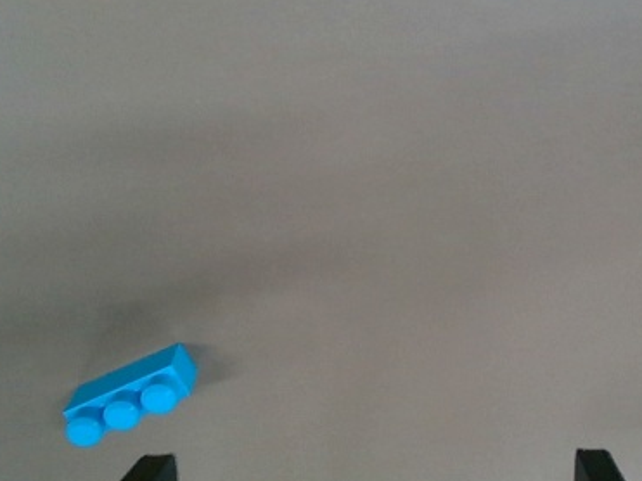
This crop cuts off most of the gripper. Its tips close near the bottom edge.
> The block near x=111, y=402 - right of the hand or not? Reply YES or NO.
NO
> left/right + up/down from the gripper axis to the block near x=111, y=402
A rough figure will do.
left 23 centimeters, down 12 centimeters
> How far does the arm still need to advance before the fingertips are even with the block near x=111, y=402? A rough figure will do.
35 centimeters
